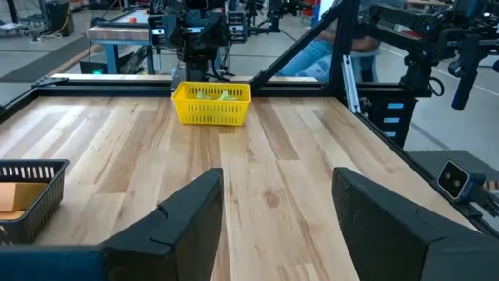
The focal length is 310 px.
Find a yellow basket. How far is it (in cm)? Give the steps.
Location: (200, 111)
Edge pixels: (174, 102), (247, 104)
Size in pixels = √((247 − 174)² + (104 − 102)²) = 73 px
Physical size ≈ 14.1 cm
Depth = focal length × physical size / size in pixels = 310 × 14.1 / 73 = 59.9 cm
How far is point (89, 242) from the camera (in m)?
0.34
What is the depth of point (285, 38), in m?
3.99
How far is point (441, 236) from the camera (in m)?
0.06
